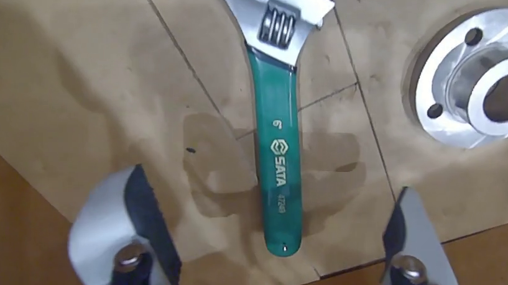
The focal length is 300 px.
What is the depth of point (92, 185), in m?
0.16
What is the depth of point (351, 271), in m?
0.19
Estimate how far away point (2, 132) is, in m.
0.14
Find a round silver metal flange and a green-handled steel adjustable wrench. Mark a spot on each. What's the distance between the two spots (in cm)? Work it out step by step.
Round silver metal flange: at (482, 80), depth ≈ 10.2 cm
Green-handled steel adjustable wrench: at (277, 12), depth ≈ 10.8 cm
Difference in the image plane ≈ 7.7 cm
Depth difference = 10.8 - 10.2 = 0.6 cm
Distance = √(difference in the image plane² + depth difference²) = √(7.7² + 0.6²) = 7.7 cm
